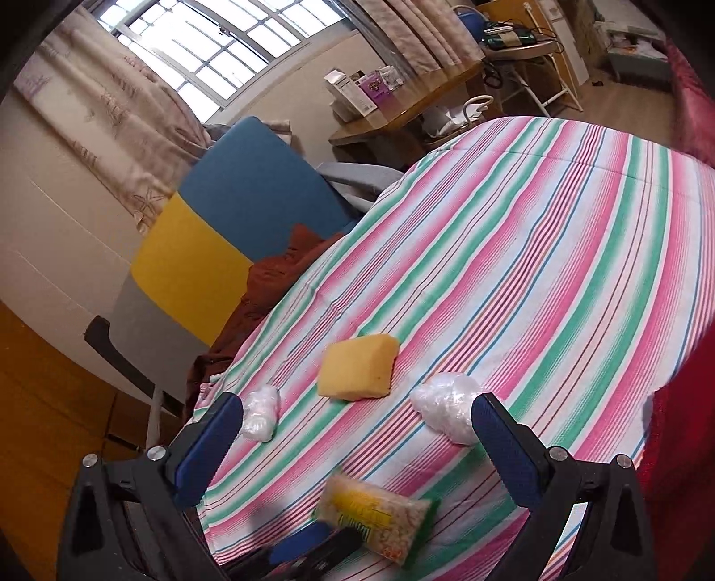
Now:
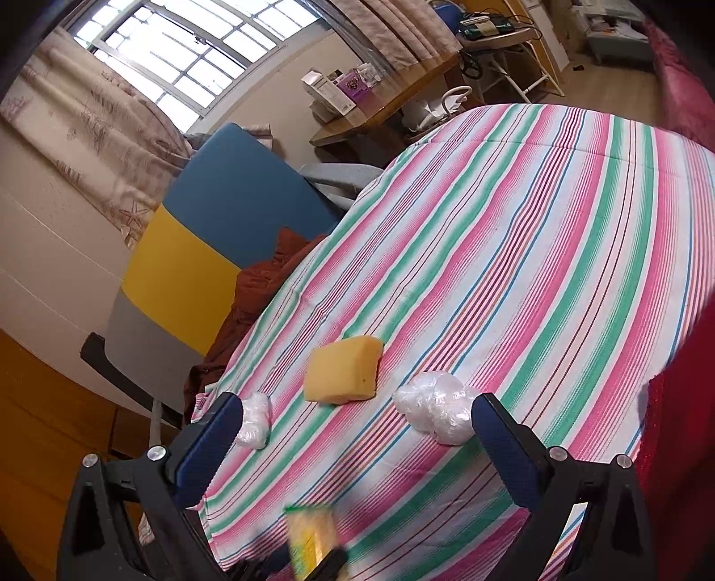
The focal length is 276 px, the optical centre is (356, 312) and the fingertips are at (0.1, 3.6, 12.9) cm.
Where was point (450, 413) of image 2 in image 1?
[466, 412]
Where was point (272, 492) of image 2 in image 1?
[276, 486]
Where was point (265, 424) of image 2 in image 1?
[273, 417]
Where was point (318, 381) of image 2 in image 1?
[331, 377]
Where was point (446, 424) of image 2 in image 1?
[462, 424]
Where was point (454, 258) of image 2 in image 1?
[473, 264]
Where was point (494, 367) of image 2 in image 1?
[509, 371]
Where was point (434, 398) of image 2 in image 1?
[451, 397]
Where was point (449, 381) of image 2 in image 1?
[466, 382]
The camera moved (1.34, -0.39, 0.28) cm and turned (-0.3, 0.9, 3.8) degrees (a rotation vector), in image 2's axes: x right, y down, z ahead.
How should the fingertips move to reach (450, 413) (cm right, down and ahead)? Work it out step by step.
Match in image 1: (466, 412)
Lens distortion: too large to triangulate
Depth by eye ≈ 15.7 cm
Right of the camera ≈ 5.8 cm
Down from the camera ≈ 6.3 cm
Offset = (right, down, depth) - fingertips = (5.8, 6.3, 15.7) - (0.1, 3.6, 12.9) = (5.7, 2.7, 2.8) cm
Would closing now pinch that exact spot? no
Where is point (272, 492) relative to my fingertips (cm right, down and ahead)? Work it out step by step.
Match in image 1: (276, 486)
Lens distortion: too large to triangulate
Depth by eye ≈ 25.5 cm
Right of the camera ≈ -9.6 cm
Down from the camera ≈ 20.5 cm
Offset = (right, down, depth) - fingertips = (-9.6, 20.5, 25.5) - (0.1, 3.6, 12.9) = (-9.7, 16.9, 12.6) cm
Would closing now pinch that exact spot? no
